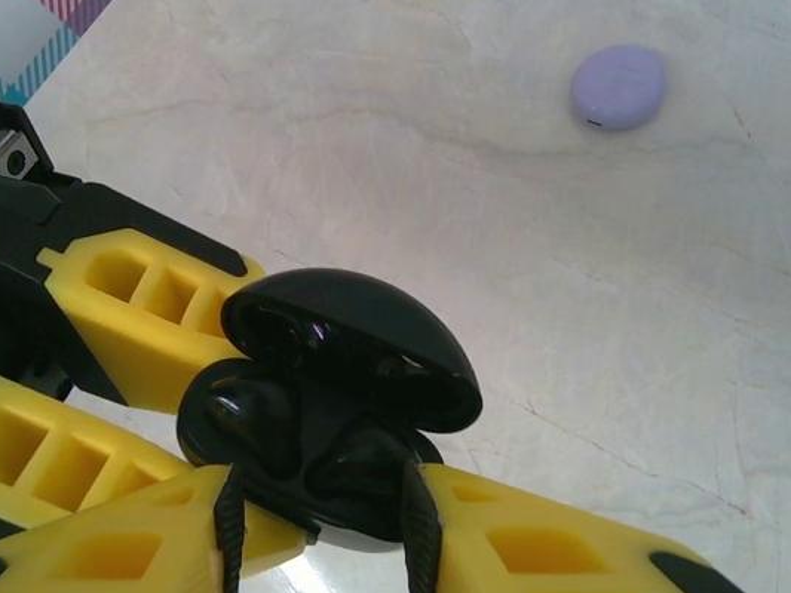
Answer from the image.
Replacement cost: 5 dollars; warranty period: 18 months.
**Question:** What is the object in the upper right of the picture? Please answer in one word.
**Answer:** Case

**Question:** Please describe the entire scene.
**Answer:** An open, glossy black case with two empty recesses is positioned among yellow and black gripper fingers in the lower left part of the view. A closed lavender case lies apart on a pale, veined surface resembling marble. A patterned item in pink, white and blue is partly visible in the upper left corner.

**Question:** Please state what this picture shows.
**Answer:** The picture shows yellow and black robotic grippers at an open black earbud case, with a small lavender case resting on a pale marbled surface.

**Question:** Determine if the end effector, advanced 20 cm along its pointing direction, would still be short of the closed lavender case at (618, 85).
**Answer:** yes

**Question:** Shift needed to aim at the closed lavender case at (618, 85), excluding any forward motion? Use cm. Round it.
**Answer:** 17 right and 2 up

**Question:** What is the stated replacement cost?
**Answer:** The stated replacement cost is 5 dollars.

